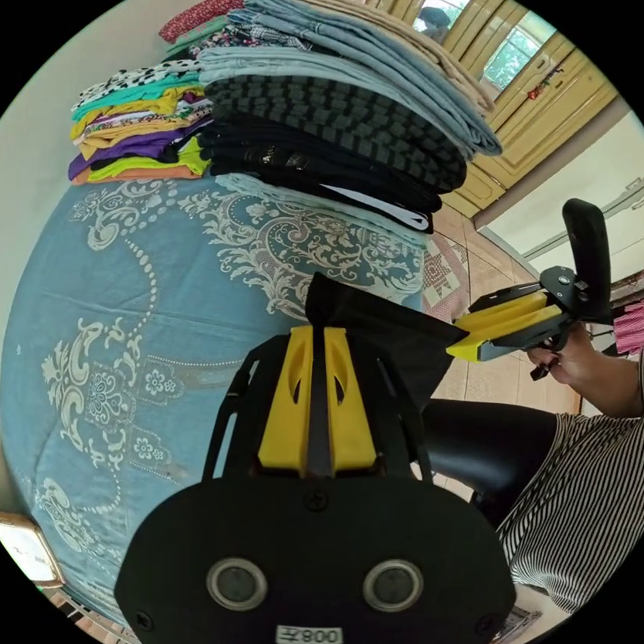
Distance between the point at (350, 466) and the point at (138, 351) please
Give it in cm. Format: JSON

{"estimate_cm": 28.8}

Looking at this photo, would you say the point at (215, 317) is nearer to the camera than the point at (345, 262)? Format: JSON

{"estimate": true}

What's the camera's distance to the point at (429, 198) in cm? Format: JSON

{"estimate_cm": 25.2}

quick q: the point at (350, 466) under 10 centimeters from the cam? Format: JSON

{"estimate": true}

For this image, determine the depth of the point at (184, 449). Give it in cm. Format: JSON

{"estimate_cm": 20.1}

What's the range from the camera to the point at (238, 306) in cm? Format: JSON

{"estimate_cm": 25.4}

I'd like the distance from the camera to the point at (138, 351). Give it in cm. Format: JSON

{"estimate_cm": 21.4}

